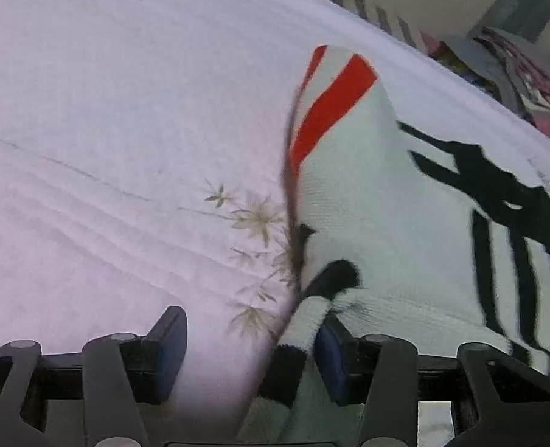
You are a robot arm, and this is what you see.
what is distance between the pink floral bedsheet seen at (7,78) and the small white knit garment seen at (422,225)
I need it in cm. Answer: It comes to 24.3 centimetres.
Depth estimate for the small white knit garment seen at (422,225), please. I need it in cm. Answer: Estimated at 25.7 centimetres.
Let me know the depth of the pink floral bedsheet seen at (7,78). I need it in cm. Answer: 19.5 centimetres or so.
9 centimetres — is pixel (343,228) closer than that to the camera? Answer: no
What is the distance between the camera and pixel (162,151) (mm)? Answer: That's 213 millimetres.
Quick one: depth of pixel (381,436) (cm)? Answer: Estimated at 6.6 centimetres.
